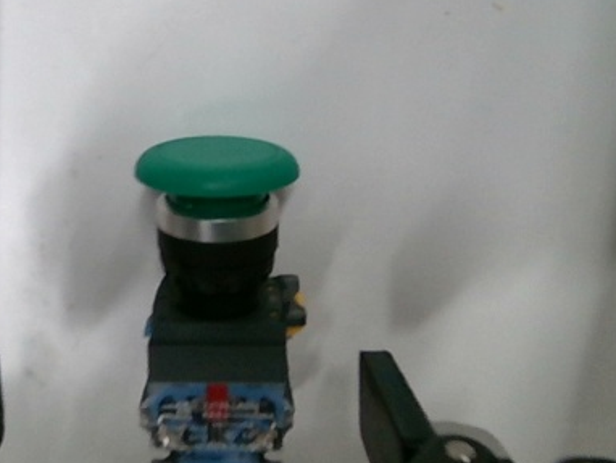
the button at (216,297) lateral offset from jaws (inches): right by 0.4
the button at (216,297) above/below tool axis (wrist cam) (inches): up by 1.0
